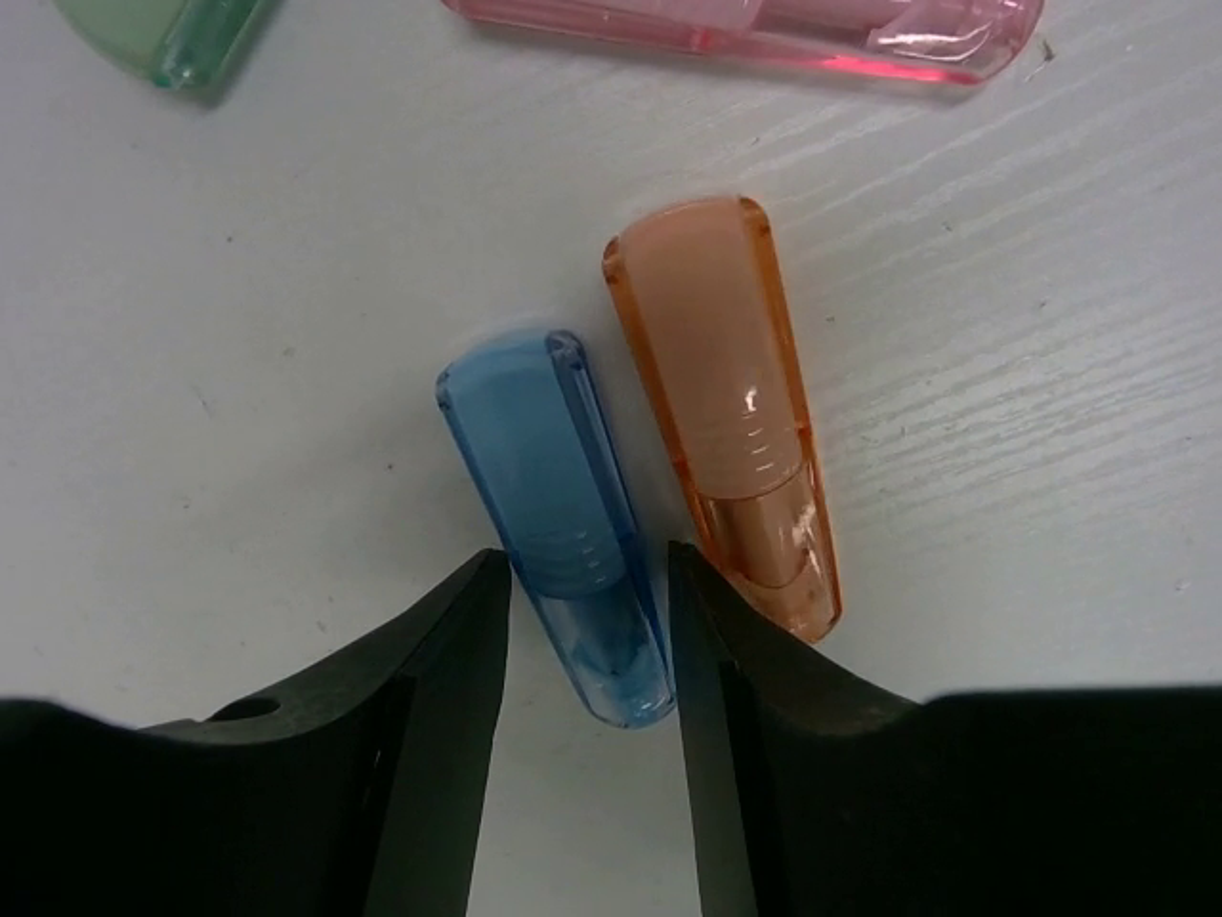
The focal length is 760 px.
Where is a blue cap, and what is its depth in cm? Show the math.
Pixel: (516, 400)
Opposite edges: (507, 550), (633, 512)
Span in the image = sqrt((633 - 507)^2 + (550 - 512)^2) = 132 px
Real span: about 2.4 cm
Depth = focal length * real span / span in the image = 760 * 2.4 / 132 = 13.8 cm
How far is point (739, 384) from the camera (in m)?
0.125
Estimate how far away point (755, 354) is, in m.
0.124
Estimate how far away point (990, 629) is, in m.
0.150
